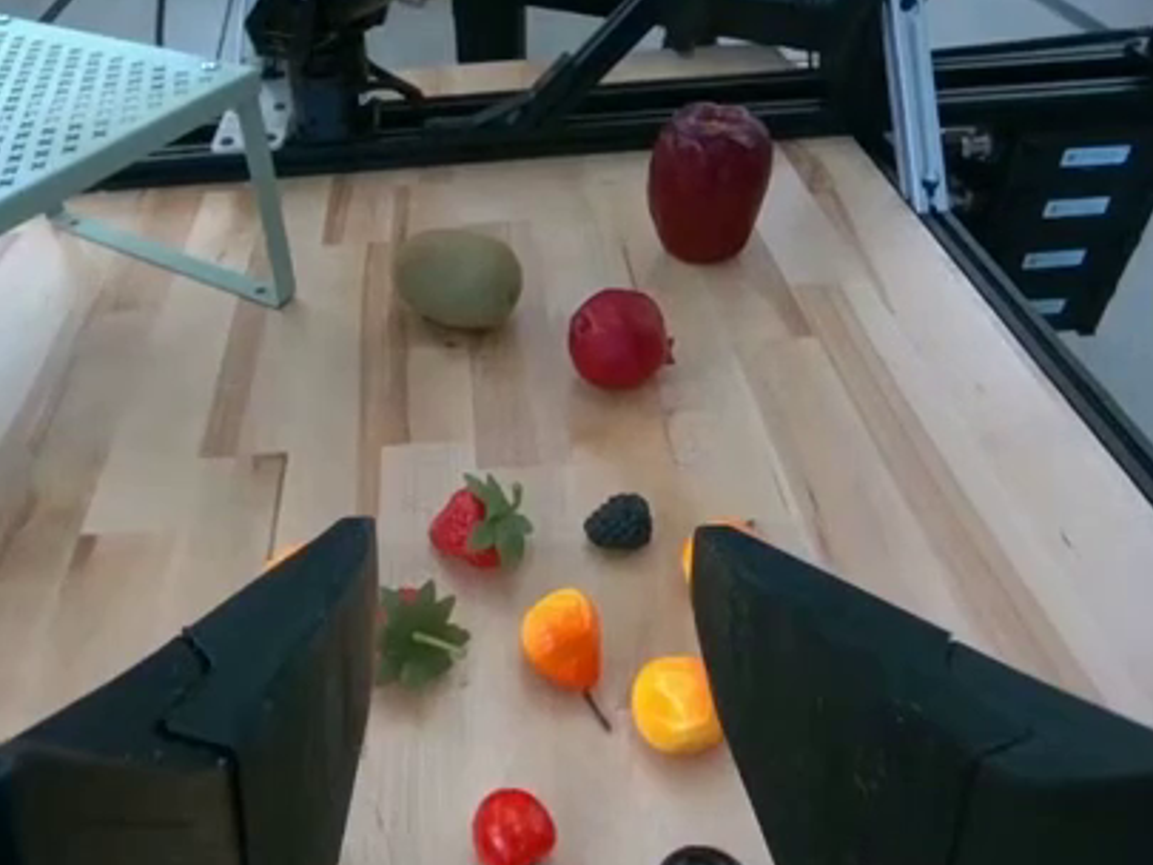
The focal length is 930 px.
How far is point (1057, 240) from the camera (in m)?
0.682
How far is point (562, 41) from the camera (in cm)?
90.3
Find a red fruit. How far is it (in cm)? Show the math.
Position in the image: (713, 149)
Edges: (688, 261), (726, 106)
Apparent size = √((726 − 688)² + (261 − 106)²) = 160 px
True size ≈ 8.5 cm
Distance from the camera = focal length × true size / apparent size = 930 × 8.5 / 160 = 49.4 cm
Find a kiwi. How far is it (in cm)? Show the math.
Position in the image: (459, 280)
Edges: (397, 280), (522, 280)
Apparent size = 522 − 397 = 125 px
True size ≈ 6.5 cm
Distance from the camera = focal length × true size / apparent size = 930 × 6.5 / 125 = 48.4 cm
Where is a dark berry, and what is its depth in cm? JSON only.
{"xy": [619, 527], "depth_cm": 36.5}
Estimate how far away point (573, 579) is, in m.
0.365
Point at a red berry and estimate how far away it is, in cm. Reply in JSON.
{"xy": [511, 829], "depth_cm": 27.3}
